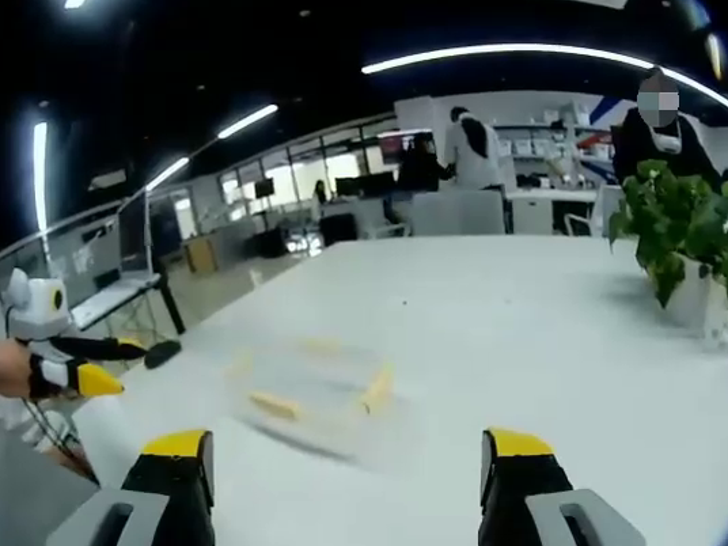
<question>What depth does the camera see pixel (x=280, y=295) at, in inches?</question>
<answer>30.2 in</answer>
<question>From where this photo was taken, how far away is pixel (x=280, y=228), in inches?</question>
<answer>189.5 in</answer>
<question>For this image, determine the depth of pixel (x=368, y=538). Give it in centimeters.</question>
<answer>16.0 cm</answer>
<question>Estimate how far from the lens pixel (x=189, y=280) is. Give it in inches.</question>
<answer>173.8 in</answer>
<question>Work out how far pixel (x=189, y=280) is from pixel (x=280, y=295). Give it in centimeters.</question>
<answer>461.2 cm</answer>
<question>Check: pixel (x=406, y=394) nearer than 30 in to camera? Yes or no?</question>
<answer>yes</answer>
